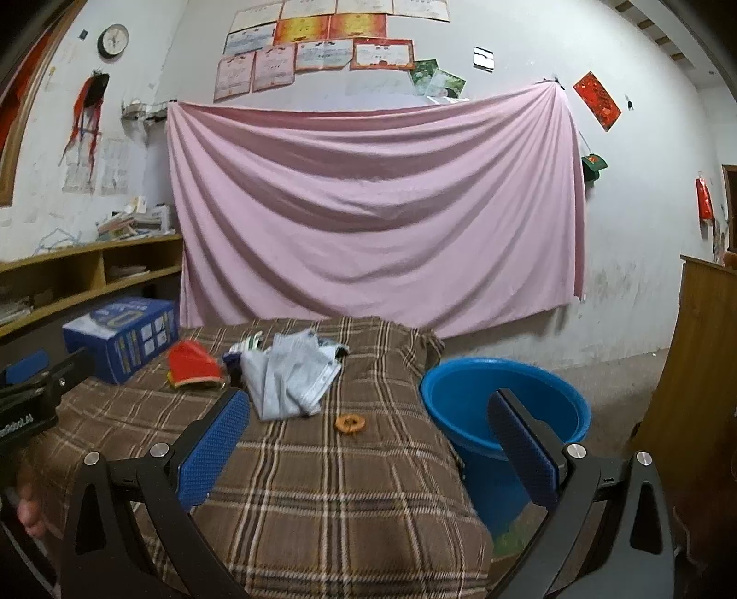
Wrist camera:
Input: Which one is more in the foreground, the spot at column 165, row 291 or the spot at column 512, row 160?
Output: The spot at column 512, row 160.
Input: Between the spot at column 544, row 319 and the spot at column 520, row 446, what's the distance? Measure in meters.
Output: 1.374 meters.
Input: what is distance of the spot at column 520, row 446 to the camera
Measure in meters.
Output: 0.074 meters.
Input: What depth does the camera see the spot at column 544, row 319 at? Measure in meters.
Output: 1.179 meters.
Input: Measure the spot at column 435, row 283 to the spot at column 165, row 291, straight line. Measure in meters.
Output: 1.251 meters.
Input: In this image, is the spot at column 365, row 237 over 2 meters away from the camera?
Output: No.
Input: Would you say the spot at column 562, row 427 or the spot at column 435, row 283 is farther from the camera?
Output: The spot at column 435, row 283.
